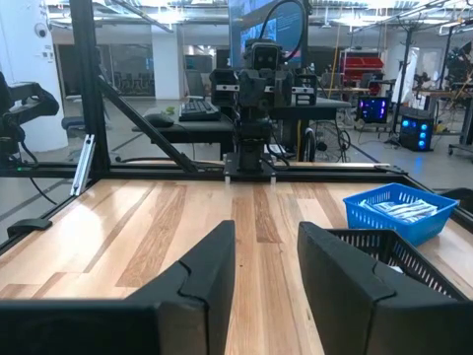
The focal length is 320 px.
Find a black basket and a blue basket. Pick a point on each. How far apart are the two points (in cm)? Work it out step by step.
Black basket: pixel (379, 243), depth ≈ 41.7 cm
Blue basket: pixel (419, 231), depth ≈ 44.7 cm
Difference in the image plane ≈ 7.0 cm
Depth difference = 44.7 − 41.7 = 3.0 cm
Total distance = √(difference in the image plane² + depth difference²) = √(7.0² + 3.0²) = 7.6 cm
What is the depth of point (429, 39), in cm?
405.7
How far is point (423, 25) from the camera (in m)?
3.938
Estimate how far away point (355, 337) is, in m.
0.066
